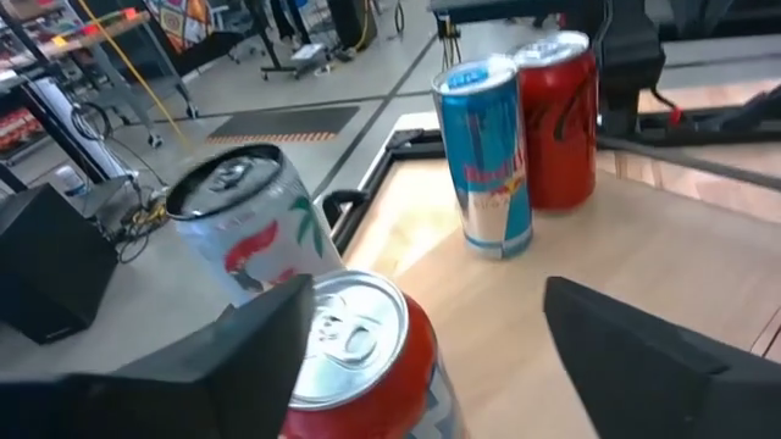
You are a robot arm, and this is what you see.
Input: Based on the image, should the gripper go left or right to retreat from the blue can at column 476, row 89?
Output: left
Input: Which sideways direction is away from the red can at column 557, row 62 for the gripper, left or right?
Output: left
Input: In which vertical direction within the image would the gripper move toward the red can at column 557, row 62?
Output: up
